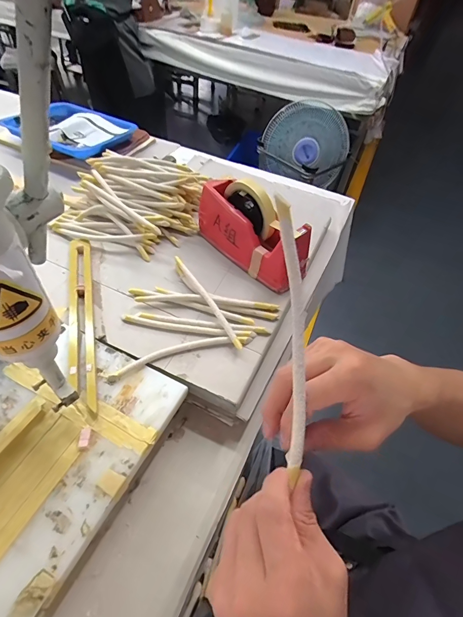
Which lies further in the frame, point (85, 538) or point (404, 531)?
point (404, 531)

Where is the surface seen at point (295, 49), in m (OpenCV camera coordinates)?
(0.339, -1.379, 1.804)

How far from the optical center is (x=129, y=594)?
335 millimetres

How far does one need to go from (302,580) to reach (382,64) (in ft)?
6.897

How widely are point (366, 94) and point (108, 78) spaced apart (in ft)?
4.007

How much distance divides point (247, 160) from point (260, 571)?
6.480 ft

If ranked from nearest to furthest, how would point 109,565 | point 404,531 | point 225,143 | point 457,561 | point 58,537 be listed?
point 457,561, point 58,537, point 109,565, point 404,531, point 225,143

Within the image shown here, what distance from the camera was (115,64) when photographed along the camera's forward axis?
1.563 m

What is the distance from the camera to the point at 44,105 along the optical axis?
0.219 metres

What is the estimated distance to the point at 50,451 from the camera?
358 mm

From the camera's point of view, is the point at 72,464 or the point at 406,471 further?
the point at 406,471

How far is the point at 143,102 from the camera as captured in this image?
5.953ft

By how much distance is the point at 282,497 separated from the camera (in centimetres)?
21.6

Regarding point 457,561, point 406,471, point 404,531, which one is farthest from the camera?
point 406,471

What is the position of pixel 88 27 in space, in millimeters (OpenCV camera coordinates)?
(-612, -1206, 1453)

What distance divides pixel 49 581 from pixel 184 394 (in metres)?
0.206

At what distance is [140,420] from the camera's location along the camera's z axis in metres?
0.388

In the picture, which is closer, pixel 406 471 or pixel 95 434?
pixel 95 434

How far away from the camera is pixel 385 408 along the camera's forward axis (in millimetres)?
260

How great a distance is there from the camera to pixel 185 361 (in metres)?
0.441

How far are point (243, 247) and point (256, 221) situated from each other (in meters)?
0.044

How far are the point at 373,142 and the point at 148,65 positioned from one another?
122.3 centimetres

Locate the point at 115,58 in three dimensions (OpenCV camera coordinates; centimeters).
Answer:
(-52.9, -113.8, 154.1)
